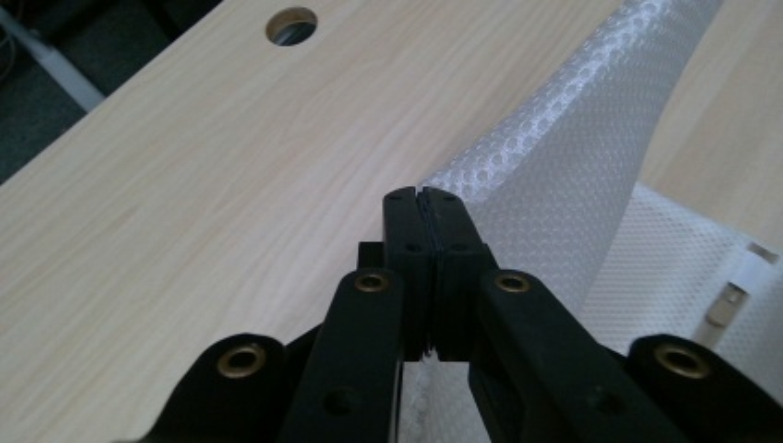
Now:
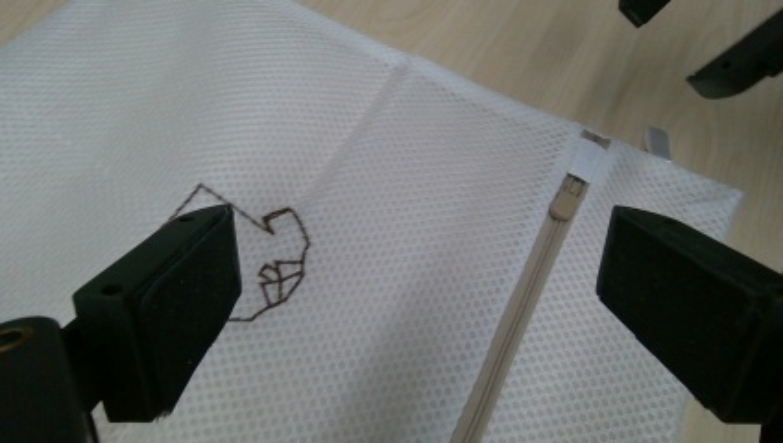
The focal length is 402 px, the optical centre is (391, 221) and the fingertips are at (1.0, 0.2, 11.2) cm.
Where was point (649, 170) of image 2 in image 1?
out of view
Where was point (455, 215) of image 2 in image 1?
[618, 307]
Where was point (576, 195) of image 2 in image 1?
[734, 304]
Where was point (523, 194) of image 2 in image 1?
[682, 297]
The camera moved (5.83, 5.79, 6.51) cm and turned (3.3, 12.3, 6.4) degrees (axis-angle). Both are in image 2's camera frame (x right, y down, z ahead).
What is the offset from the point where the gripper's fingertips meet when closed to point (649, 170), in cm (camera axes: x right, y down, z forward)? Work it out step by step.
Match in image 1: out of view, so can't triangulate
Depth ≈ 21.3 cm
Right of the camera = (x - centre x) · depth / focal length = (649 - 391) · 21.3 / 402 = 13.7 cm
Down from the camera = (y - centre y) · depth / focal length = (170 - 221) · 21.3 / 402 = -2.7 cm
From the fingertips = (right, down, depth) - fingertips = (13.7, -2.7, 21.3) - (1.0, 0.2, 11.2) = (12.7, -2.9, 10.1) cm
Between the fingers? no
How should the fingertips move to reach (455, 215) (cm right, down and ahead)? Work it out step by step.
Match in image 1: (618, 307)
Lens distortion: small
Without the rotation = (618, 307) rotated by (-3.3, -12.3, -6.4) degrees = (526, 303)
Parallax in y = 303 - 215 = 88 px
Pixels from centre = 303 - 221 = 82 px
Depth = (focal length · move down - pixels from centre · move ahead) / parallax = (402 · 5.79 - 82 · 6.51) / 88 = (2327.58 - 533.82) / 88 = 1793.76 / 88 = 20.4 cm
Right of the camera = (x - centre x) · depth / focal length = (455 - 391) · 20.4 / 402 = 3.2 cm
Down from the camera = (y - centre y) · depth / focal length = (215 - 221) · 20.4 / 402 = -0.3 cm
From the fingertips = (right, down, depth) - fingertips = (3.2, -0.3, 20.4) - (1.0, 0.2, 11.2) = (2.2, -0.5, 9.2) cm
Between the fingers? no
